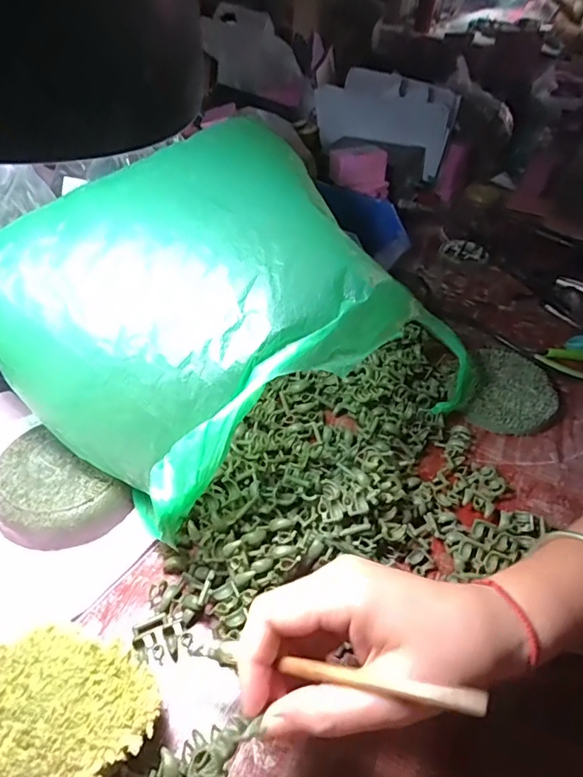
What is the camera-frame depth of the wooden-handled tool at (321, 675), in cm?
22.7
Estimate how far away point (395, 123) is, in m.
0.790
